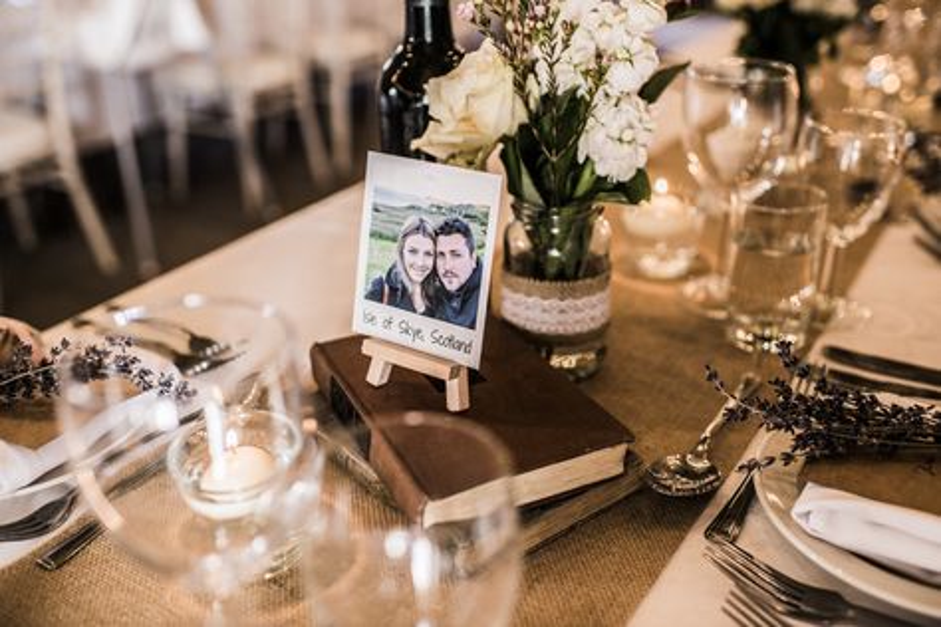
Question: If you measured the wine glass seen at 735,145 with a tape, what would you get along its longest side? Roughly is fine.
Answer: Roughly 7 in.

Question: Determine the length of the glass vase. Roughly is fine.
Answer: Roughly 4 in.

Question: farther from camera: the silver cutlery seen at 161,350 or the vintage book seen at 533,516?
Answer: The silver cutlery.

Question: Between the polaroid photo and the wine glass seen at 735,145, which is at greater depth?
Answer: The wine glass.

Question: Could a parallel gripper set to 7 in close around the wine glass seen at 735,145? Reply YES or NO.
Answer: YES.

Question: How far should the jaws open to grab the glass vase? Roughly is fine.
Answer: Roughly 3 in.

